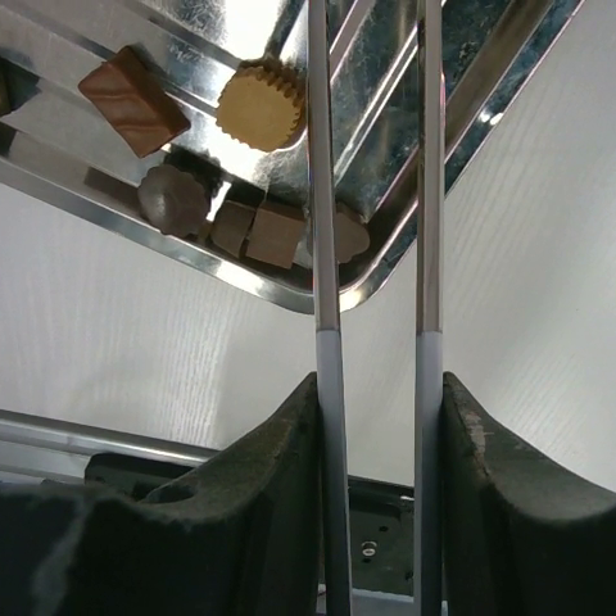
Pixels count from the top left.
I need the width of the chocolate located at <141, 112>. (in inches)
0.9
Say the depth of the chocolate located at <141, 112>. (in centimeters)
20.1
